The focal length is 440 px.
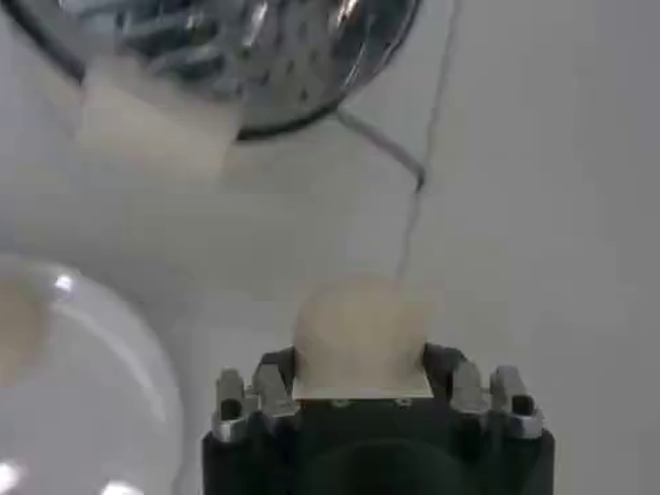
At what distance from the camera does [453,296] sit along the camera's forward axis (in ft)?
1.91

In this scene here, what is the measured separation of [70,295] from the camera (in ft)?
1.22

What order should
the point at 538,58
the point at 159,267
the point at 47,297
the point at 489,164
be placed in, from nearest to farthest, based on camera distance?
the point at 47,297, the point at 159,267, the point at 489,164, the point at 538,58

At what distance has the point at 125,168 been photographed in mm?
420

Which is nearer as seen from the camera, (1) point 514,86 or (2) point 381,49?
(2) point 381,49

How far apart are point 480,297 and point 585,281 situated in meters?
0.23

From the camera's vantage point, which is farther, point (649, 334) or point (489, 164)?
point (649, 334)

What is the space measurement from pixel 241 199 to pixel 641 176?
742 millimetres

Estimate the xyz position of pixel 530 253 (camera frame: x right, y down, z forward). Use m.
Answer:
(0.302, 0.009, 0.652)

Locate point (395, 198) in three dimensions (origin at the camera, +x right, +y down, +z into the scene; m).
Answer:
(0.084, -0.062, 0.556)

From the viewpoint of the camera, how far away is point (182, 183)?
0.44m

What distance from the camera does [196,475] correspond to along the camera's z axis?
0.41m

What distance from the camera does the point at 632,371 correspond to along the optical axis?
721mm

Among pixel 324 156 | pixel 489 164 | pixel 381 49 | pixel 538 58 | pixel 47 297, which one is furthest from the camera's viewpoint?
pixel 538 58

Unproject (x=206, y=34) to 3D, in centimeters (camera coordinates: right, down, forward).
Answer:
(-8.9, -15.3, 31.8)

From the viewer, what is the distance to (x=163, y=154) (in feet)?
0.82

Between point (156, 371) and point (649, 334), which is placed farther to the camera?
point (649, 334)

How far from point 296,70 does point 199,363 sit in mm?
285

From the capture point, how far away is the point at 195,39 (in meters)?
0.31

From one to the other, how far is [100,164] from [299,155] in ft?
0.67

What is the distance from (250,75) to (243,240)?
0.18 metres

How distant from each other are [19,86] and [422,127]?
0.45 metres

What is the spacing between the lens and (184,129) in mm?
252
